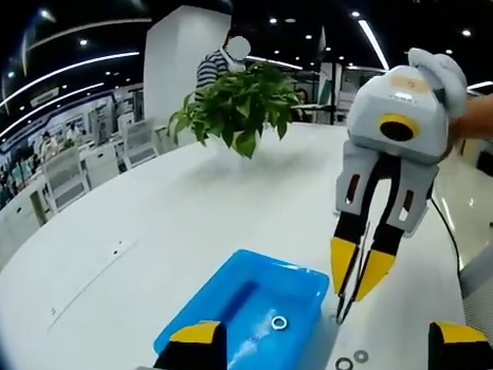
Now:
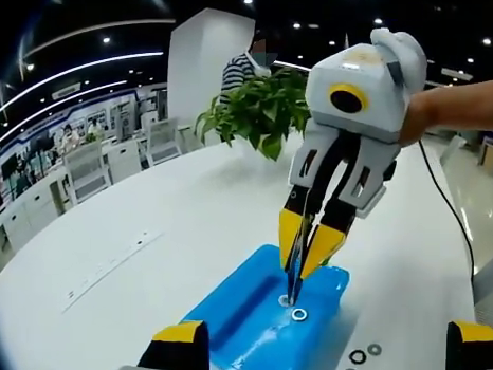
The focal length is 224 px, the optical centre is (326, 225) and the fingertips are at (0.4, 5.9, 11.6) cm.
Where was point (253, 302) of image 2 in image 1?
[231, 311]
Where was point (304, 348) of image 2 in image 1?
[287, 359]
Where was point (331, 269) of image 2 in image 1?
[310, 273]
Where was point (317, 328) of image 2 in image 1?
[300, 337]
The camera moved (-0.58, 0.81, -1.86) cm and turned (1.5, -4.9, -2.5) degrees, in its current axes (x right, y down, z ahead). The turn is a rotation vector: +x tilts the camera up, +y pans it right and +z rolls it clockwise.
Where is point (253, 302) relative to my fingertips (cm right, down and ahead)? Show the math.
Same point in image 1: (231, 311)
Lens distortion: too large to triangulate
Depth by eye ~ 26.3 cm
Right of the camera ~ -9.3 cm
Down from the camera ~ 9.9 cm
From the fingertips = (right, down, depth) - fingertips = (-9.3, 9.9, 26.3) - (0.4, 5.9, 11.6) = (-9.7, 4.0, 14.7) cm
Between the fingers? no
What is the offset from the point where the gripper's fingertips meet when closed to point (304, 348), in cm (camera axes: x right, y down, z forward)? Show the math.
Same point in image 1: (287, 359)
Lens distortion: too large to triangulate
Depth by eye ~ 17.4 cm
Right of the camera ~ -1.9 cm
Down from the camera ~ 10.8 cm
From the fingertips = (right, down, depth) - fingertips = (-1.9, 10.8, 17.4) - (0.4, 5.9, 11.6) = (-2.3, 4.9, 5.8) cm
Between the fingers? no
